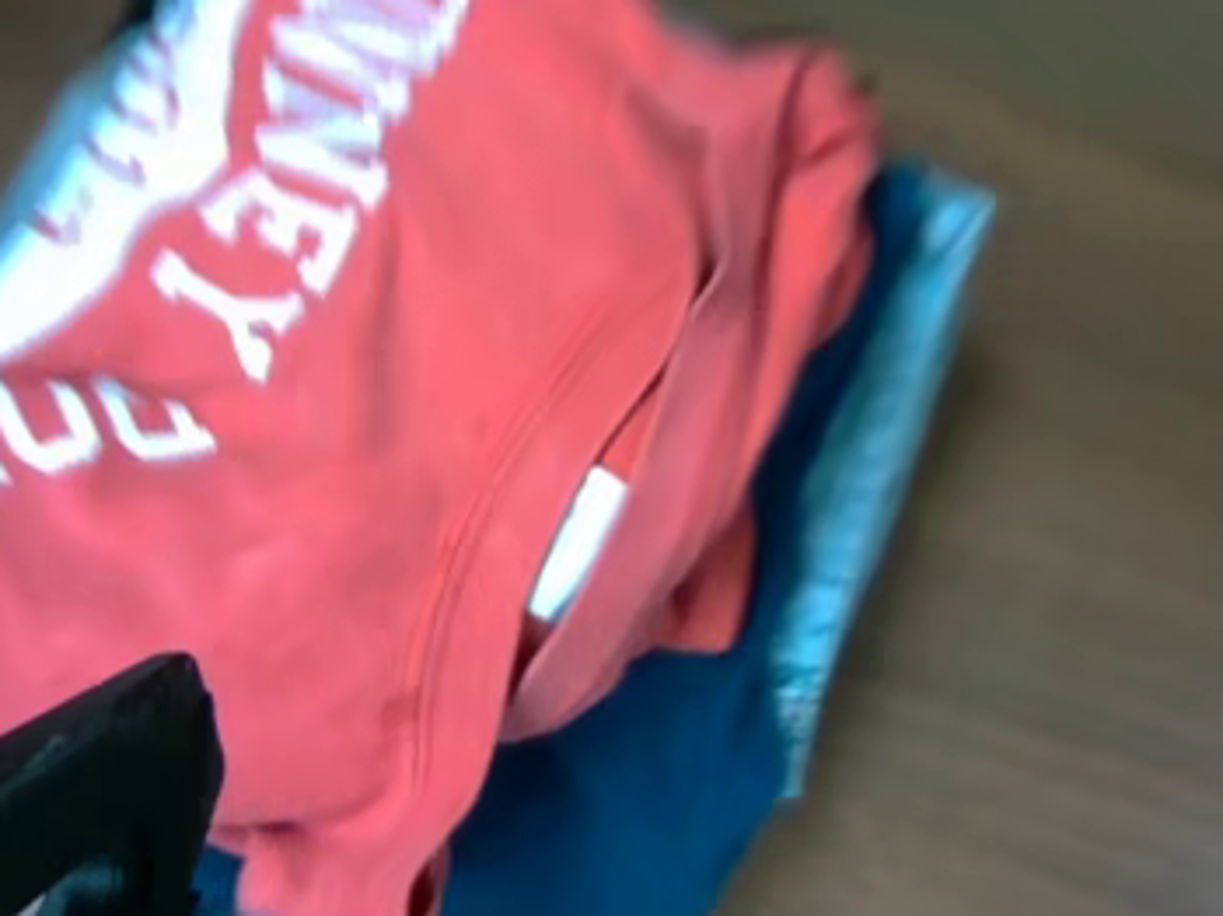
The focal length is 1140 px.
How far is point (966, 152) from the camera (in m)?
0.47
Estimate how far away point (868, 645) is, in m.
0.38
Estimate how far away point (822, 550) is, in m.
0.31
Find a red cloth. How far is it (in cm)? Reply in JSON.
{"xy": [487, 242], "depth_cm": 27.3}
